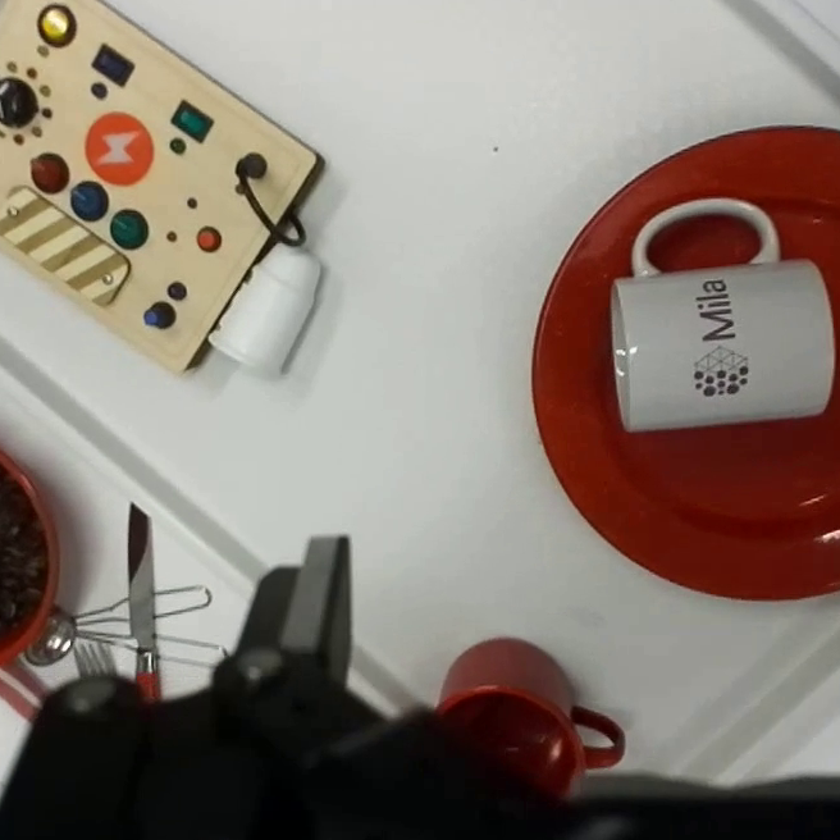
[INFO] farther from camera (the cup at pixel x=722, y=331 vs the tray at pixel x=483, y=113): the tray
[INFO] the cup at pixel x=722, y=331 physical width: 10.2 cm
